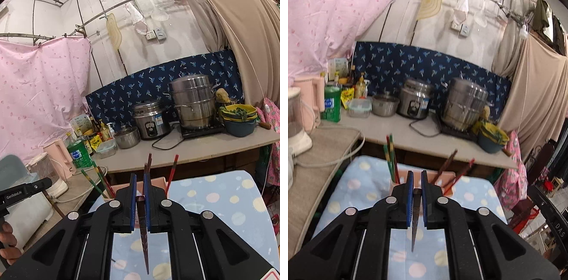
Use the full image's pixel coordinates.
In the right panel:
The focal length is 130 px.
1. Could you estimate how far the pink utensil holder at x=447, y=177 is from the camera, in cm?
~39.1 cm
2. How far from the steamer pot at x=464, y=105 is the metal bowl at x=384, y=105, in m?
~0.490 m
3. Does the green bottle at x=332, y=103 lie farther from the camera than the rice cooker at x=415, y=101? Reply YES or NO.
NO
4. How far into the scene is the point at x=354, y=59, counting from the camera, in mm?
~857 mm
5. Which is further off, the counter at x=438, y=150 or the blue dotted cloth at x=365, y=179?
the counter
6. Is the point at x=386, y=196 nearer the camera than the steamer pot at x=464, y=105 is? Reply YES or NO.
YES
